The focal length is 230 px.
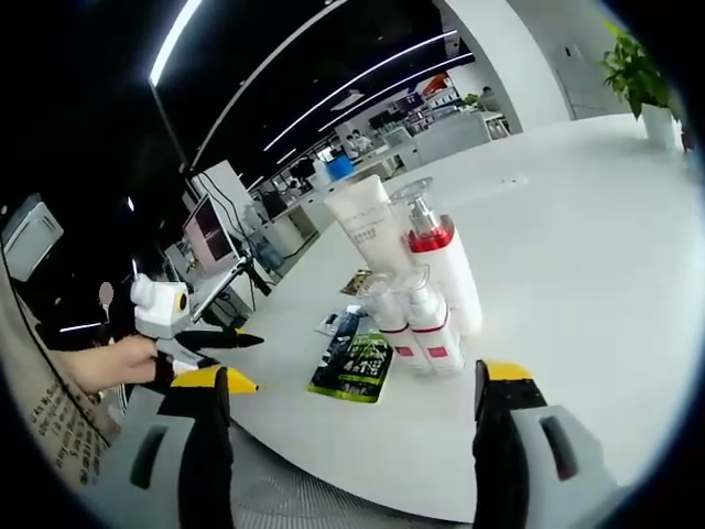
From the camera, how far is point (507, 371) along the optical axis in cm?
7.5

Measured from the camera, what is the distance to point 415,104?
3622 millimetres

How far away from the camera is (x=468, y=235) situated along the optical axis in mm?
366

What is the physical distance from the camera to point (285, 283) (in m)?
0.678

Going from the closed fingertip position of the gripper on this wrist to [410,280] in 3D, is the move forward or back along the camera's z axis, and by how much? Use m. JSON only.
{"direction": "forward", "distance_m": 0.032}

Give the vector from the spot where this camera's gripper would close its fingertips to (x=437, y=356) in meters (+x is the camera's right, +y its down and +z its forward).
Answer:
(0.061, 0.022, 0.045)

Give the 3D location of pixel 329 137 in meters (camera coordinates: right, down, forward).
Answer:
(-0.454, -2.701, 4.437)

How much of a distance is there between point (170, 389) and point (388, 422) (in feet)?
0.630

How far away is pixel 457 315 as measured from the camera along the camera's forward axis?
201 mm

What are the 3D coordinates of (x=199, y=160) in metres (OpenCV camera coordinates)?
(-2.716, -1.850, 3.216)

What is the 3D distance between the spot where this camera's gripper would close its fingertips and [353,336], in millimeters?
193

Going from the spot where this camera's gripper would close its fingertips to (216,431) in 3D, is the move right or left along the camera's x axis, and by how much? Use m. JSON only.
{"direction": "left", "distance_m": 0.057}

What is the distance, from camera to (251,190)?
14.908 feet

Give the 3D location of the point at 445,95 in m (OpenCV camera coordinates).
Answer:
(1.813, -3.224, 3.311)

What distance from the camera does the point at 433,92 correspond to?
3.370 metres

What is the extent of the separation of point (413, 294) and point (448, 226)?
6.7 cm

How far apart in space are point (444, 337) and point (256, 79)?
140.92 inches

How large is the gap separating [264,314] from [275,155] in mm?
4738

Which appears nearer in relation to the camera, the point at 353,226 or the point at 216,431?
the point at 216,431

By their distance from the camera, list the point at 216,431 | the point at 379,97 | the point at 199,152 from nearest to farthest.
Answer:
the point at 216,431 < the point at 199,152 < the point at 379,97

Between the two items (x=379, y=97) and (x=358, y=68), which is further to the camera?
(x=379, y=97)

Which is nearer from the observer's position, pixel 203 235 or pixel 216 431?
pixel 216 431

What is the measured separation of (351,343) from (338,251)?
0.373m

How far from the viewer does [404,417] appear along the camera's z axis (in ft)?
0.589

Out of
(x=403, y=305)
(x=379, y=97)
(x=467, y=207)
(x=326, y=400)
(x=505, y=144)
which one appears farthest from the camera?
(x=379, y=97)

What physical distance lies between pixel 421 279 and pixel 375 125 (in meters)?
4.900

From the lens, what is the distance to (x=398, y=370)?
0.232 meters
